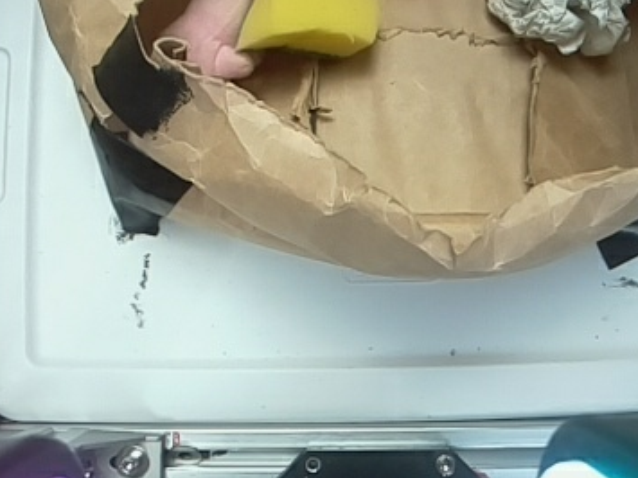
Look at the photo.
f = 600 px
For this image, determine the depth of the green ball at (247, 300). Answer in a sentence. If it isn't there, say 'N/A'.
N/A

please estimate depth for pixel (270, 256)
Answer in a sentence.
The camera's distance to pixel (270, 256) comes out to 28.8cm.

Not the pixel distance, the real one: how far is the white table at (378, 338) from pixel (392, 33)? Answer in a sentence. If it isn't there, say 'N/A'.
The Euclidean distance from the white table at (378, 338) to pixel (392, 33) measures 15.0cm.

